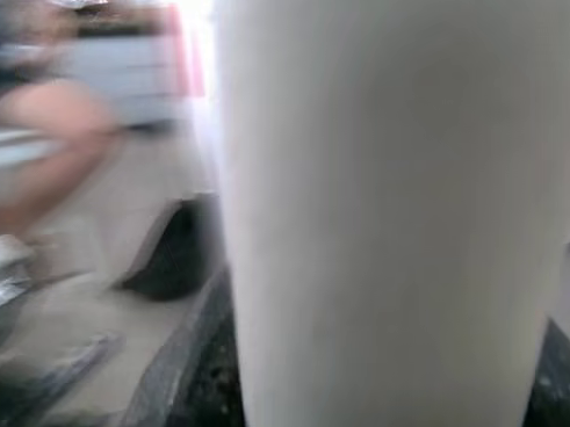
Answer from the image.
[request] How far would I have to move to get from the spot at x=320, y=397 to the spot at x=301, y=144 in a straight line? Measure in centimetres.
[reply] The distance is about 2.9 cm.
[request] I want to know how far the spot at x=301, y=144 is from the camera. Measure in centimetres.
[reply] Depth: 5.1 cm.
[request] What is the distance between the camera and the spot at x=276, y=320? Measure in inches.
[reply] The camera is 2.1 in from the spot at x=276, y=320.
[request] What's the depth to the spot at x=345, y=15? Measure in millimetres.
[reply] Depth: 44 mm.
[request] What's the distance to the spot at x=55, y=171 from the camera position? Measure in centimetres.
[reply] Around 97.0 cm.
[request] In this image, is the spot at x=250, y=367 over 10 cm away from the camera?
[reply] Nope
